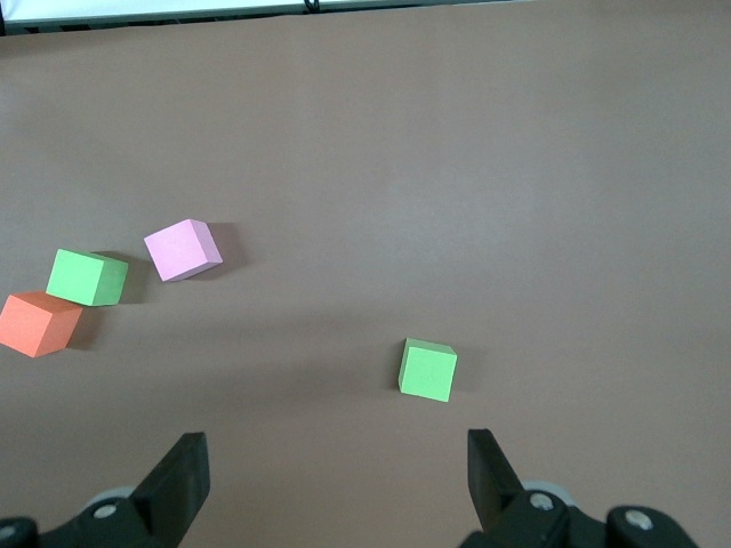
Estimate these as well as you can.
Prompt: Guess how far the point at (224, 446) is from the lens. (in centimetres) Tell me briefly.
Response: The camera sees the point at (224, 446) at a depth of 61.2 centimetres.

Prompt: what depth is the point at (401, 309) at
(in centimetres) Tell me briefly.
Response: The point at (401, 309) has a depth from the camera of 60.3 centimetres.

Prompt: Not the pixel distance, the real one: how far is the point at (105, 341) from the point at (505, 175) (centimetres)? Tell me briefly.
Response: The 3D distance between the point at (105, 341) and the point at (505, 175) comes to 59.6 centimetres.

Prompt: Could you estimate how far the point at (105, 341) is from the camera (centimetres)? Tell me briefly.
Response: The point at (105, 341) lies at roughly 61.0 centimetres from the camera.

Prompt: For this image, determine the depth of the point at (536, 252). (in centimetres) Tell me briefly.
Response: The point at (536, 252) is at a depth of 59.8 centimetres.

